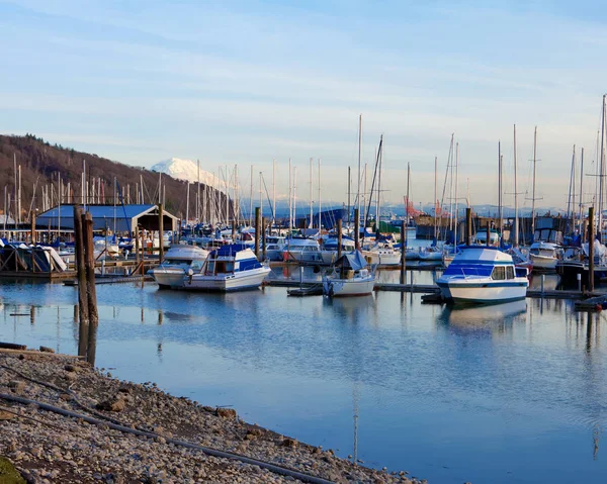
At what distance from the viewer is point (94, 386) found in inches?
685

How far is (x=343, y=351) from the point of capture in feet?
83.1

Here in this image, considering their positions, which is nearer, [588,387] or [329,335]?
[588,387]

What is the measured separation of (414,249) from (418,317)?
4352 cm

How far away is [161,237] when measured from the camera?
54500 mm

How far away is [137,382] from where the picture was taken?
64.3 ft

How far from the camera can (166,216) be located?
3100 inches

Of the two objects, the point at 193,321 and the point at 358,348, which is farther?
the point at 193,321

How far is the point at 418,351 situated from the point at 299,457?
42.8ft

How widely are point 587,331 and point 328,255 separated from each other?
33448 millimetres

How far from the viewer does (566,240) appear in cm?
7738

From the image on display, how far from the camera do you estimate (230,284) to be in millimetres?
41438

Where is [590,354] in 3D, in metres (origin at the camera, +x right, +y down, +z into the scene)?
(8.82, 3.45, 25.45)

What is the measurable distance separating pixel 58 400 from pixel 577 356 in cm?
1623

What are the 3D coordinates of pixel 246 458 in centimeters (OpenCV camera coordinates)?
(-82, 310, 1186)

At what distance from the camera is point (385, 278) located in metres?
54.3

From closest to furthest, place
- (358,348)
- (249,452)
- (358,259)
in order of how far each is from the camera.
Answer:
(249,452)
(358,348)
(358,259)

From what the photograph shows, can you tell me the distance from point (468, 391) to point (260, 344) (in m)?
8.42

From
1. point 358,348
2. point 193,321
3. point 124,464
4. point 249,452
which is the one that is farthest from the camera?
point 193,321

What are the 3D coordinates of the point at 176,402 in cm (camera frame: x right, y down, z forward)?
(-255, 323, 1662)

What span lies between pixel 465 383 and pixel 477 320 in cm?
1279

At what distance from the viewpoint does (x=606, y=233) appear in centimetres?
7475

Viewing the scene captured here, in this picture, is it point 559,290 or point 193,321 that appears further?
point 559,290
